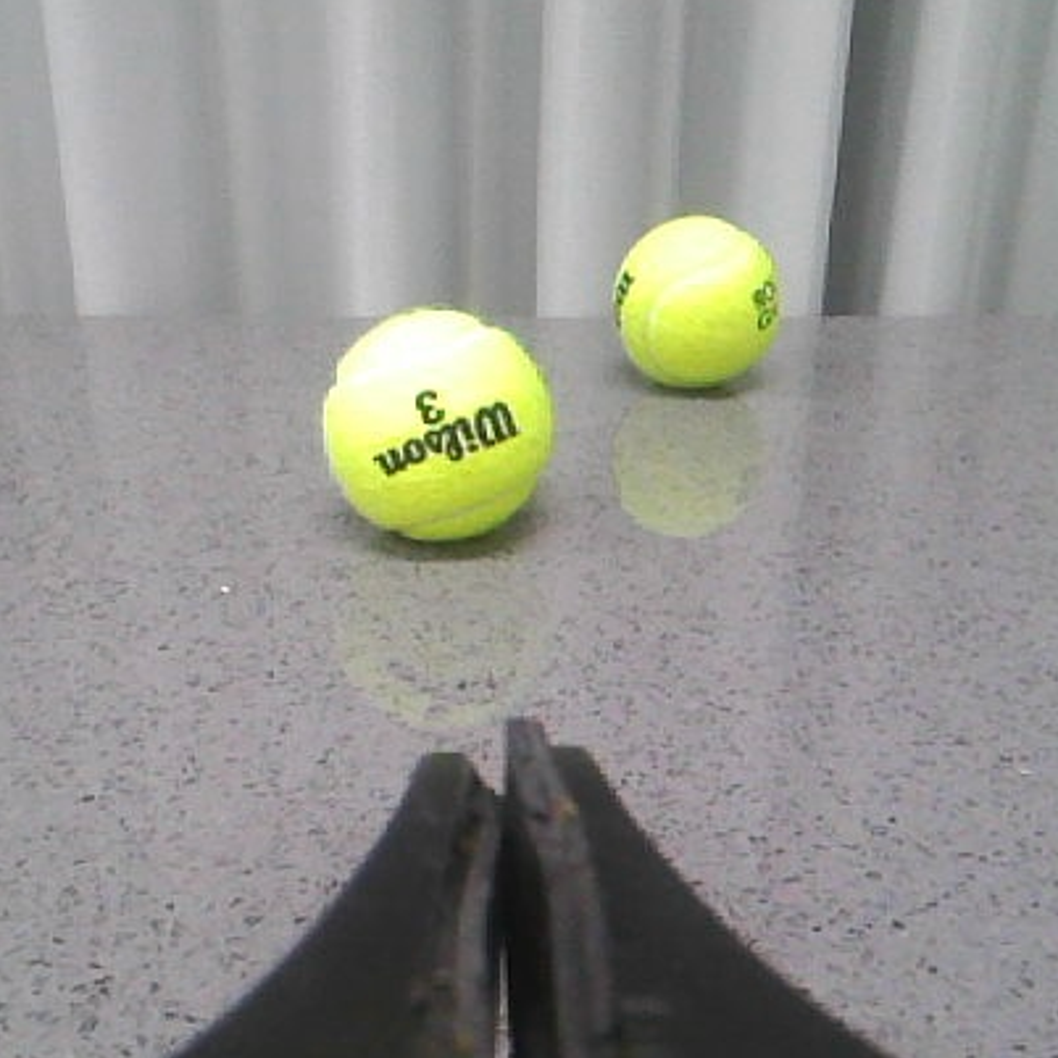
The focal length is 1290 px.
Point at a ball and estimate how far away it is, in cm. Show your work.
Location: (438, 403)
Edges: (322, 423), (551, 423)
Apparent span = 551 - 322 = 229 px
Physical span ≈ 6.5 cm
Depth = focal length * physical span / apparent span = 1290 * 6.5 / 229 = 36.6 cm
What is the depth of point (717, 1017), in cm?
7.1
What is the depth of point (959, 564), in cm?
37.2
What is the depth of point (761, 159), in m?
0.61
